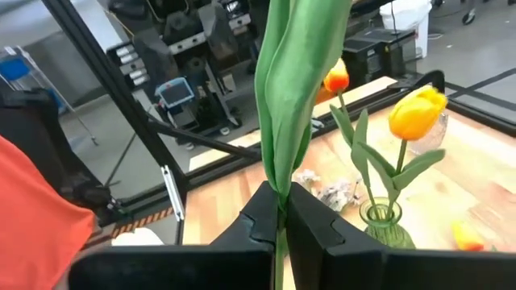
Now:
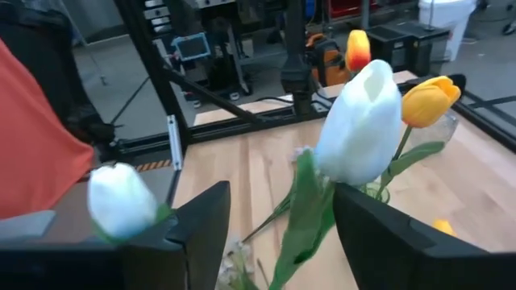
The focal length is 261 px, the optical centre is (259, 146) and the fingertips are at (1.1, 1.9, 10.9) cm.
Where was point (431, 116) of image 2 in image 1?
[424, 127]
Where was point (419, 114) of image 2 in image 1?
[411, 128]
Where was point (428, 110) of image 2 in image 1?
[419, 122]
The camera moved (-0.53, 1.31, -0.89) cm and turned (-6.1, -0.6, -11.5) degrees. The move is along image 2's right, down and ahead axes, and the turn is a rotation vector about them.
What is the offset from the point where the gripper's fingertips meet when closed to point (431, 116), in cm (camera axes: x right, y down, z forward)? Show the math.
In image 1: (424, 127)
Lens distortion: small
Corrected for the turn = (424, 127) rotated by (6.1, 0.6, 11.5) degrees = (432, 133)
Parallax in y = 133 - 116 = 17 px
Pixels from centre = 133 - 146 = -13 px
Depth = (focal length * move down - pixels from centre * move ahead) / parallax = (261 * 1.31 - (-13) * (-0.89)) / 17 = (341.91 - 11.57) / 17 = 330.34 / 17 = 19.4 cm
Right of the camera: about 13.0 cm
Down from the camera: about -2.2 cm
Offset = (right, down, depth) - fingertips = (13.0, -2.2, 19.4) - (1.1, 1.9, 10.9) = (11.9, -4.1, 8.5) cm
If I closed now, would that point be between the fingertips? no
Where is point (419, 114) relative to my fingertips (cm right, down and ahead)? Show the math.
In image 1: (411, 128)
Lens distortion: small
Corrected for the turn = (411, 128) rotated by (6.1, 0.6, 11.5) degrees = (419, 131)
Parallax in y = 131 - 114 = 17 px
Pixels from centre = 131 - 146 = -15 px
Depth = (focal length * move down - pixels from centre * move ahead) / parallax = (261 * 1.31 - (-15) * (-0.89)) / 17 = (341.91 - 13.35) / 17 = 328.56 / 17 = 19.3 cm
Right of the camera: about 12.0 cm
Down from the camera: about -2.4 cm
Offset = (right, down, depth) - fingertips = (12.0, -2.4, 19.3) - (1.1, 1.9, 10.9) = (10.9, -4.3, 8.4) cm
If I closed now, would that point be between the fingertips? no
